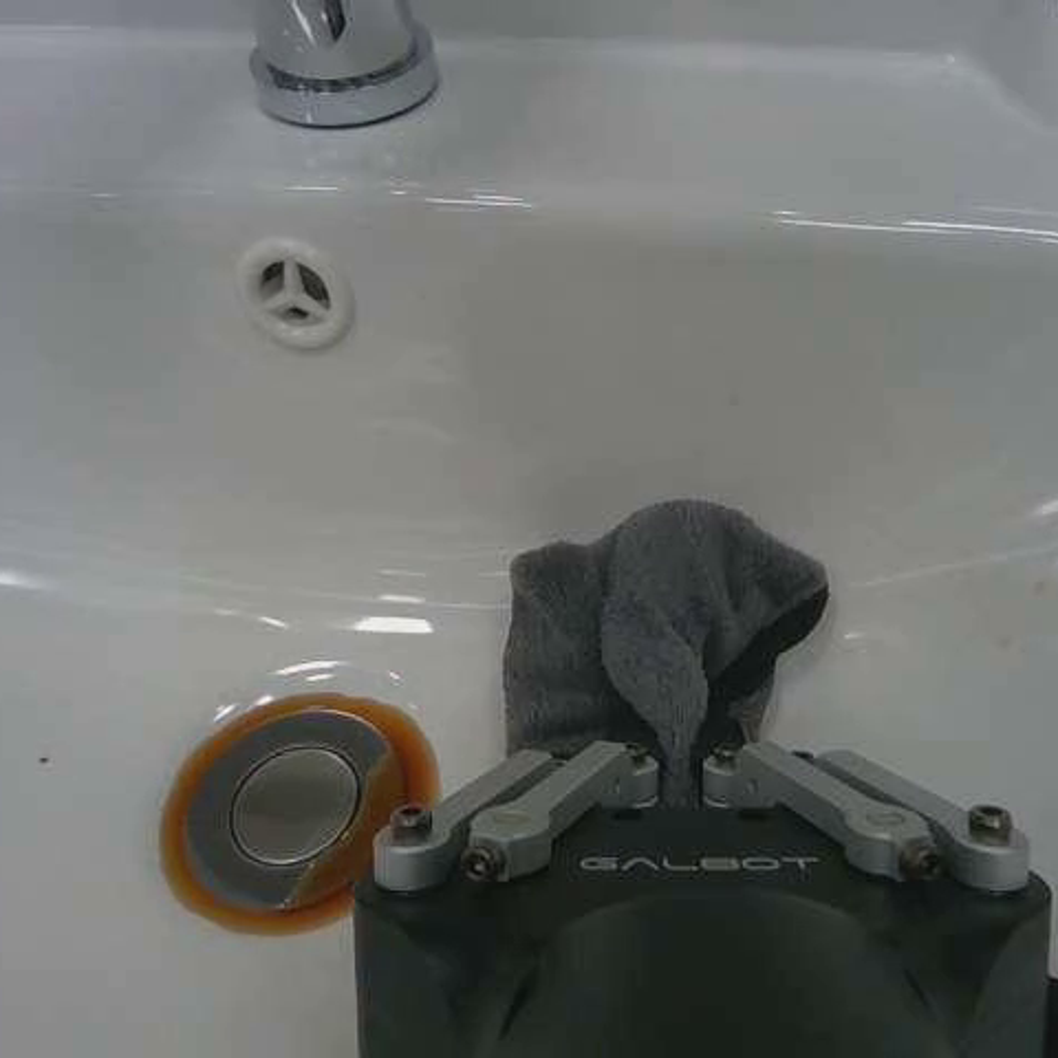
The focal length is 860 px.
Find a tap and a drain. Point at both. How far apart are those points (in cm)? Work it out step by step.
Tap: pixel (336, 65), depth ≈ 21.6 cm
Drain: pixel (296, 296), depth ≈ 21.5 cm
Difference across the image ≈ 6.0 cm
Depth difference = 21.6 - 21.5 = 0.1 cm
Distance = √(difference across the image² + depth difference²) = √(6.0² + 0.1²) = 6.0 cm
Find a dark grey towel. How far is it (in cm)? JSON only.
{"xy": [649, 633], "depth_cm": 18.9}
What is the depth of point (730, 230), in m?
0.20
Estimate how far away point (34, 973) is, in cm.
20.4
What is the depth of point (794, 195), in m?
0.20
